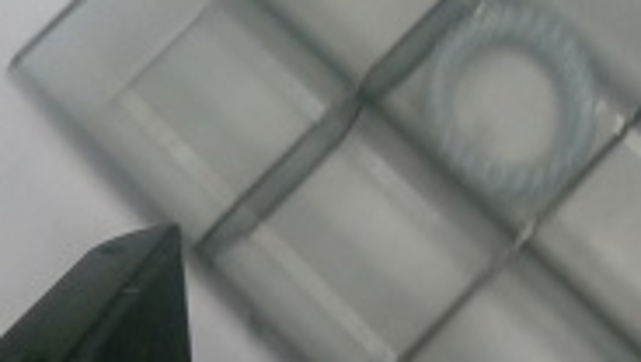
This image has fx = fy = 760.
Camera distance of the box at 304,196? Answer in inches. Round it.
9 in
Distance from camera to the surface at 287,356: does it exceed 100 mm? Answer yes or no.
yes
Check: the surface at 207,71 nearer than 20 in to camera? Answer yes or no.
yes
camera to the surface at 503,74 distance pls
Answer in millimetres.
223 mm
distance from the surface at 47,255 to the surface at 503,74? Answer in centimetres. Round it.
15 cm
